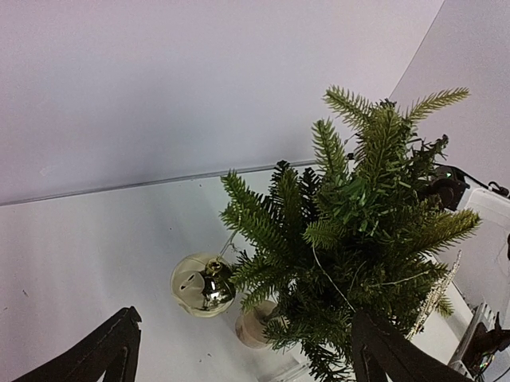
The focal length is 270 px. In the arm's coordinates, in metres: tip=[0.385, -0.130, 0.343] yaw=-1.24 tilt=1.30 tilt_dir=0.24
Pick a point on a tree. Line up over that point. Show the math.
Tree: at (343, 238)
Where the gripper would land: below the image
Offset right in the image ≈ 0.079 m
Offset up in the image ≈ 0.077 m
Image right, in the arm's axes = (cos(yaw), sin(yaw)) = (cos(-1.24), sin(-1.24)) = (0.325, -0.946)
Image up, in the arm's axes = (-sin(yaw), cos(yaw)) = (0.946, 0.325)
Move = offset right * image right + offset up * image up = 0.079 * (0.325, -0.946) + 0.077 * (0.946, 0.325) = (0.099, -0.050) m
Goal = tip + move = (0.385, -0.130) + (0.099, -0.050) = (0.484, -0.180) m
Distance to move = sqrt(0.099^2 + (-0.050)^2) = 0.111 m
Already lined up (within 0.02 m)? 0.111 >= 0.02, so no
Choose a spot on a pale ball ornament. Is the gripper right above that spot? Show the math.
Pale ball ornament: at (202, 288)
Where the gripper would land: below the image
Offset right in the image ≈ -0.003 m
Offset up in the image ≈ 0.065 m
Image right, in the arm's axes = (cos(yaw), sin(yaw)) = (cos(-1.24), sin(-1.24)) = (0.325, -0.946)
Image up, in the arm's axes = (-sin(yaw), cos(yaw)) = (0.946, 0.325)
Move = offset right * image right + offset up * image up = -0.003 * (0.325, -0.946) + 0.065 * (0.946, 0.325) = (0.061, 0.024) m
Goal = tip + move = (0.385, -0.130) + (0.061, 0.024) = (0.446, -0.106) m
Distance to move = sqrt(0.061^2 + 0.024^2) = 0.066 m
Lined up (within 0.02 m)? 0.066 >= 0.02, so no
